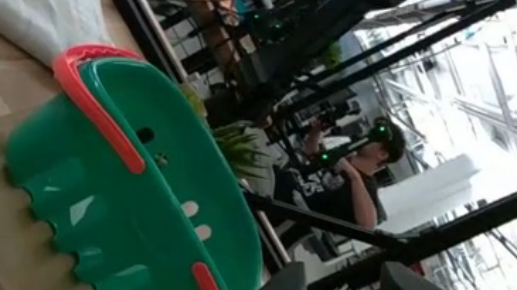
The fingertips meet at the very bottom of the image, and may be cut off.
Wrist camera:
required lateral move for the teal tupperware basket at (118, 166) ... Left.
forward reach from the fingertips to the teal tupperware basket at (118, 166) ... 17.0 cm.
